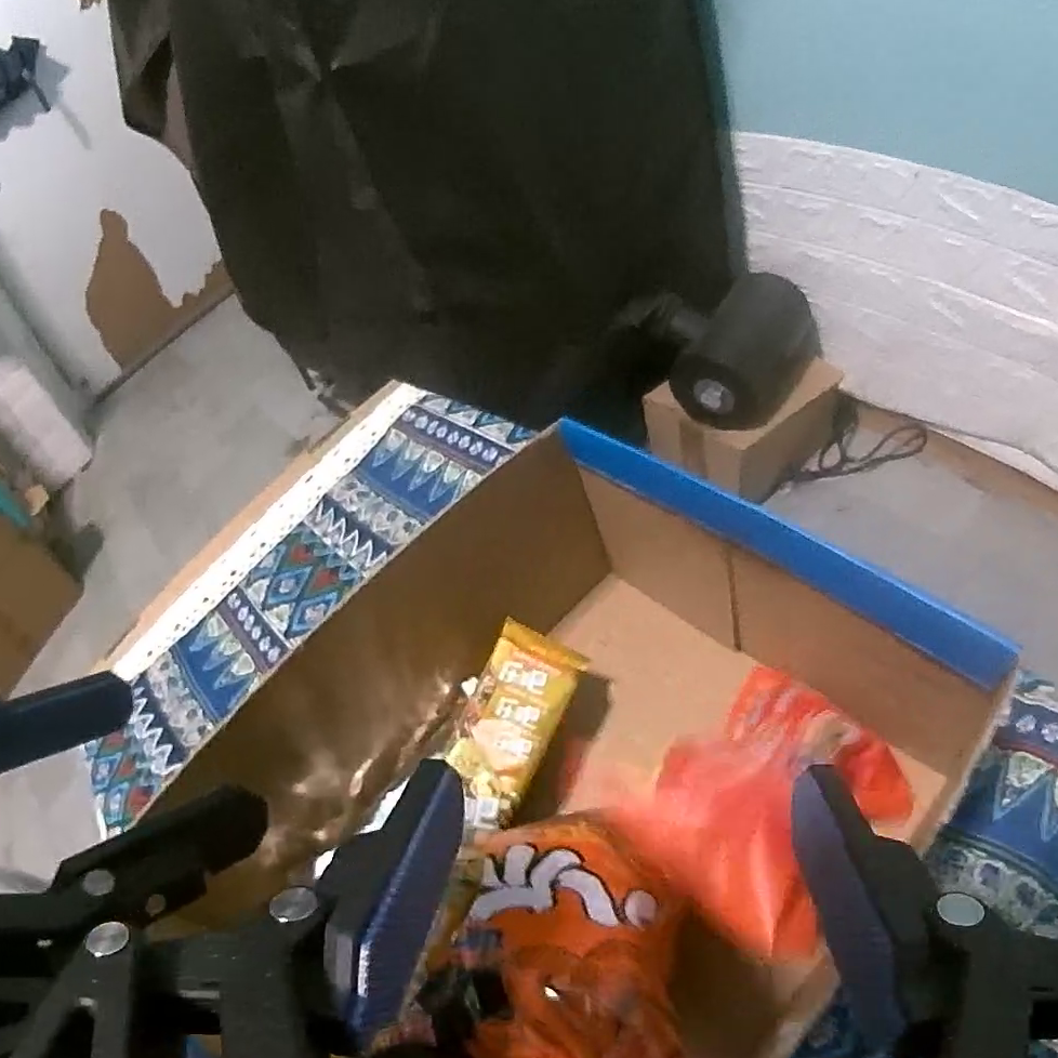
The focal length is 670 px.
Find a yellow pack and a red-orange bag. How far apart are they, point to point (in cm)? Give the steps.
Yellow pack: at (518, 715), depth: about 28.9 cm
Red-orange bag: at (751, 809), depth: about 20.7 cm
Difference across the image: about 8.9 cm
Depth difference = 28.9 - 20.7 = 8.2 cm
Straight-line distance = sqrt(difference across the image^2 + depth difference^2) = sqrt(8.9^2 + 8.2^2) = 12.1 cm
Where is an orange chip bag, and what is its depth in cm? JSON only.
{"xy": [578, 950], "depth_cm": 17.0}
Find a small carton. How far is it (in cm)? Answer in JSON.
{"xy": [770, 446], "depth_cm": 82.2}
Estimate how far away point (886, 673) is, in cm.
24.8
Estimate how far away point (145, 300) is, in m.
1.683
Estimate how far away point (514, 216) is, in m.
0.568
